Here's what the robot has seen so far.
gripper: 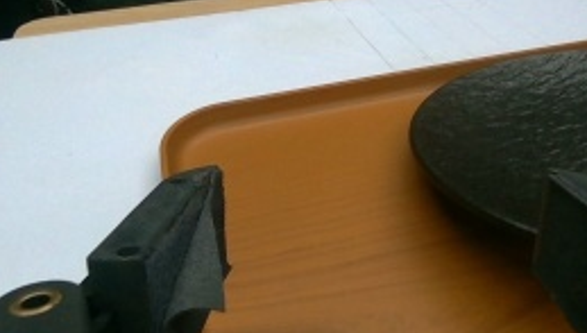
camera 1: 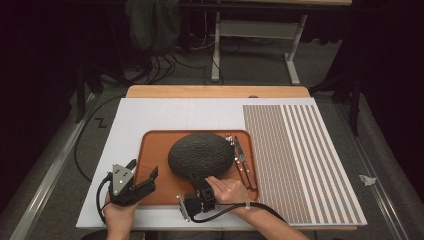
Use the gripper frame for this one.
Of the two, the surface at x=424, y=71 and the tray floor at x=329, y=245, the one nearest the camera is the tray floor at x=329, y=245.
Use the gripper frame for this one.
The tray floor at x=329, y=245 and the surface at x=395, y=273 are 1.2 inches apart.
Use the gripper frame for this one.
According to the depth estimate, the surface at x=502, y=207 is 7.1 inches from the camera.
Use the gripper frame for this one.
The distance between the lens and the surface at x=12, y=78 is 13.8 inches.
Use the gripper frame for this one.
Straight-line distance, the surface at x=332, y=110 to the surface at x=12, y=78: 8.8 inches.
